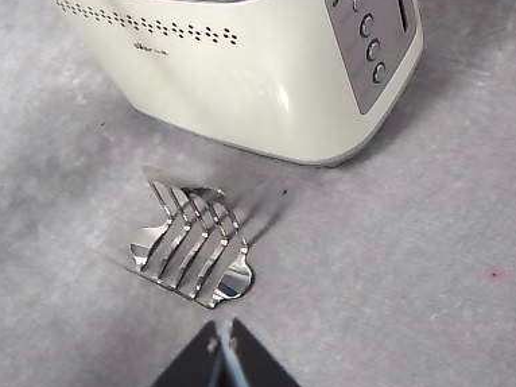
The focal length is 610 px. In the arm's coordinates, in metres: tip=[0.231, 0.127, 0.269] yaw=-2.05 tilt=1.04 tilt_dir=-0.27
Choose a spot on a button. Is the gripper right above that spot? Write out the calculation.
Button: pixel (367, 26)
Going straight down, the gripper lands: below the image
Gap right in the image ≈ 0.045 m
Gap up in the image ≈ 0.262 m
Image right, in the arm's axes = (cos(yaw), sin(yaw)) = (cos(-2.05), sin(-2.05)) = (-0.461, -0.887)
Image up, in the arm's axes = (-sin(yaw), cos(yaw)) = (0.887, -0.461)
Move = gap right × image right + gap up × image up = 0.045 × (-0.461, -0.887) + 0.262 × (0.887, -0.461) = (0.212, -0.161) m
New position = tip + move = (0.231, 0.127) + (0.212, -0.161) = (0.443, -0.034) m
Length of the move = √(0.212² + (-0.161)²) = 0.266 m
Lined up (within 0.02 m)? 0.266 ≥ 0.02, so no
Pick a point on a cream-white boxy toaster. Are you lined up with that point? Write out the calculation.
Cream-white boxy toaster: pixel (271, 39)
Going straight down, the gripper lands: below the image
Gap right in the image ≈ -0.007 m
Gap up in the image ≈ 0.231 m
Image right, in the arm's axes = (cos(yaw), sin(yaw)) = (cos(-2.05), sin(-2.05)) = (-0.461, -0.887)
Image up, in the arm's axes = (-sin(yaw), cos(yaw)) = (0.887, -0.461)
Move = gap right × image right + gap up × image up = -0.007 × (-0.461, -0.887) + 0.231 × (0.887, -0.461) = (0.208, -0.100) m
New position = tip + move = (0.231, 0.127) + (0.208, -0.100) = (0.439, 0.027) m
Length of the move = √(0.208² + (-0.100)²) = 0.231 m
Lined up (within 0.02 m)? 0.231 ≥ 0.02, so no
